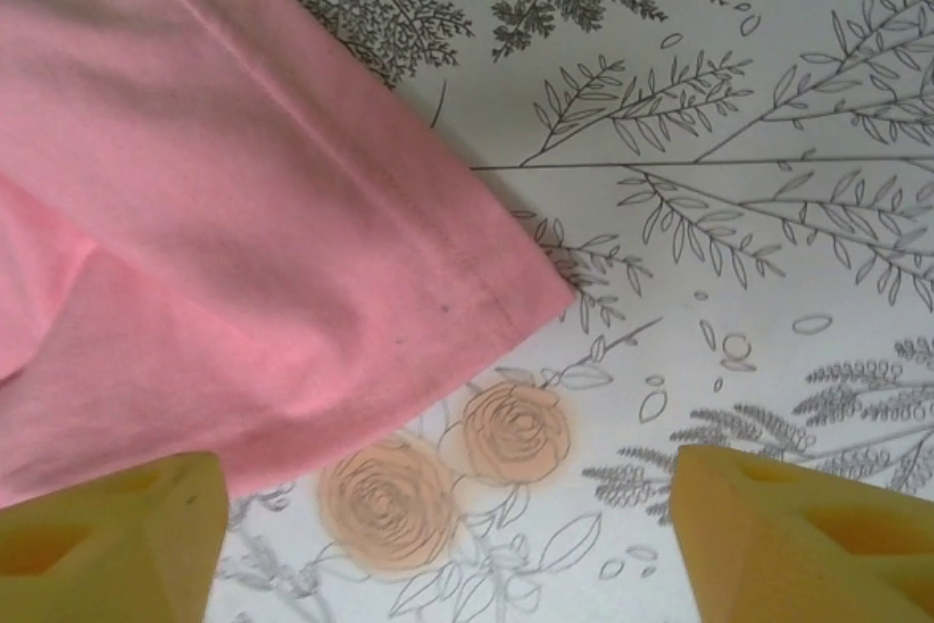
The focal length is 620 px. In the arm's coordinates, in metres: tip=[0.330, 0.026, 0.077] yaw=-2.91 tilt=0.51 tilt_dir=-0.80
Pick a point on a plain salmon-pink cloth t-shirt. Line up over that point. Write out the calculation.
Plain salmon-pink cloth t-shirt: pixel (202, 240)
Where the gripper would land: (517, 381)
Gap right in the picture ≈ -0.078 m
Gap up in the picture ≈ 0.036 m
Picture right, in the arm's axes = (cos(yaw), sin(yaw)) = (cos(-2.91), sin(-2.91)) = (-0.973, -0.230)
Picture up, in the arm's axes = (-sin(yaw), cos(yaw)) = (0.230, -0.973)
Move = gap right × picture right + gap up × picture up = -0.078 × (-0.973, -0.230) + 0.036 × (0.230, -0.973) = (0.084, -0.017) m
Target = tip + move = (0.330, 0.026) + (0.084, -0.017) = (0.414, 0.009) m
Length of the move = √(0.084² + (-0.017)²) = 0.086 m
Already lined up (within 0.02 m)? 0.086 ≥ 0.02, so no
